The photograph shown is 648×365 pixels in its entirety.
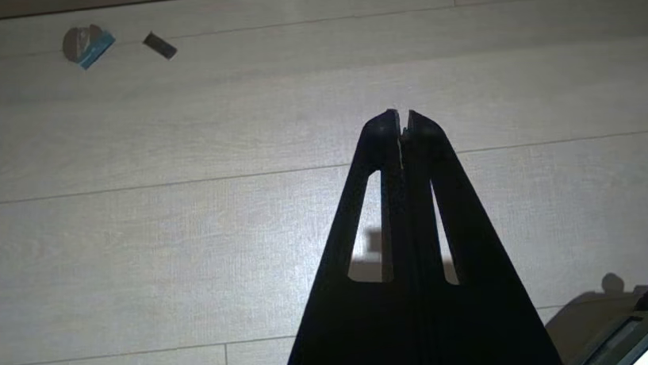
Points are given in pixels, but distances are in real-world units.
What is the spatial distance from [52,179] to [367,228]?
404mm

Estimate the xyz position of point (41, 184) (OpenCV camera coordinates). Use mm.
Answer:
(-357, 1, 678)

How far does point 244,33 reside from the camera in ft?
2.24

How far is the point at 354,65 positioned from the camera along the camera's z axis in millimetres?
663

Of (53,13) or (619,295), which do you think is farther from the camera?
(53,13)

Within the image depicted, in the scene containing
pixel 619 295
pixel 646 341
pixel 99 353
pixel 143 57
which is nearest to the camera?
pixel 646 341

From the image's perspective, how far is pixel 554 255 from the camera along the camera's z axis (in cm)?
61.0

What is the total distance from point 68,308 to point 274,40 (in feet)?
1.37

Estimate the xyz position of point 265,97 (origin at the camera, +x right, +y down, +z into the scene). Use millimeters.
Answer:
(-75, -110, 667)

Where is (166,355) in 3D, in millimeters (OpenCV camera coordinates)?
(-184, 201, 632)

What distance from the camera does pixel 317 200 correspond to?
0.64 meters

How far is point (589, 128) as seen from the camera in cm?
62.7

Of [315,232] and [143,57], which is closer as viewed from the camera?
[315,232]

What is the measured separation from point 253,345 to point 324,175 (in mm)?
217

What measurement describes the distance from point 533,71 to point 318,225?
0.34m

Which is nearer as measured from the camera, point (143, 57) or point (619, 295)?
point (619, 295)

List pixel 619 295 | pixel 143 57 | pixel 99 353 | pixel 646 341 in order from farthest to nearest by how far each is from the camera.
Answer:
pixel 143 57 > pixel 99 353 > pixel 619 295 > pixel 646 341

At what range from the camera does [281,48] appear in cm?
67.4

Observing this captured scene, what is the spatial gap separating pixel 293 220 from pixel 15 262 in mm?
349

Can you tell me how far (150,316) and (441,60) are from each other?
0.48 meters

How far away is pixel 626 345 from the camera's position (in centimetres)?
37.9

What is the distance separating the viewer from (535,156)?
0.63 metres

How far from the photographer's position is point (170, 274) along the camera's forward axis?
64.4 cm
